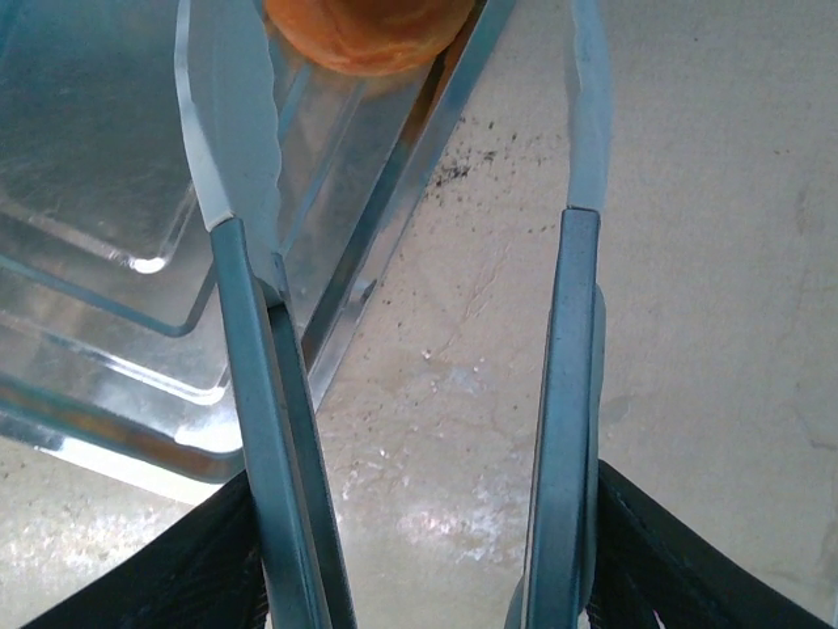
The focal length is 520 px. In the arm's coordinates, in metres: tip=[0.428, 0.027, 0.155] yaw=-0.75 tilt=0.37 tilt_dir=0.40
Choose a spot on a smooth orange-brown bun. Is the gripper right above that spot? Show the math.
Smooth orange-brown bun: pixel (364, 38)
Where the gripper would land: (379, 338)
Error right in the picture ≈ -0.004 m
Error up in the picture ≈ 0.118 m
Picture right, in the arm's axes = (cos(yaw), sin(yaw)) = (cos(-0.75), sin(-0.75)) = (0.732, -0.682)
Picture up, in the arm's axes = (-sin(yaw), cos(yaw)) = (0.682, 0.732)
Move = error right × picture right + error up × picture up = -0.004 × (0.732, -0.682) + 0.118 × (0.682, 0.732) = (0.078, 0.089) m
Target = tip + move = (0.428, 0.027) + (0.078, 0.089) = (0.506, 0.116) m
Distance to move = √(0.078² + 0.089²) = 0.118 m
Lined up (within 0.02 m)? 0.118 ≥ 0.02, so no
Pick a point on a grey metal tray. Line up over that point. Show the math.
Grey metal tray: pixel (114, 379)
Where the gripper would land: (379, 338)
Error right in the picture ≈ -0.117 m
Error up in the picture ≈ -0.014 m
Picture right, in the arm's axes = (cos(yaw), sin(yaw)) = (cos(-0.75), sin(-0.75)) = (0.732, -0.682)
Picture up, in the arm's axes = (-sin(yaw), cos(yaw)) = (0.682, 0.732)
Move = error right × picture right + error up × picture up = -0.117 × (0.732, -0.682) + (-0.014) × (0.682, 0.732) = (-0.095, 0.070) m
Target = tip + move = (0.428, 0.027) + (-0.095, 0.070) = (0.333, 0.097) m
Distance to move = √((-0.095)² + 0.070²) = 0.118 m
Lined up before moving (within 0.02 m)? 0.118 ≥ 0.02, so no
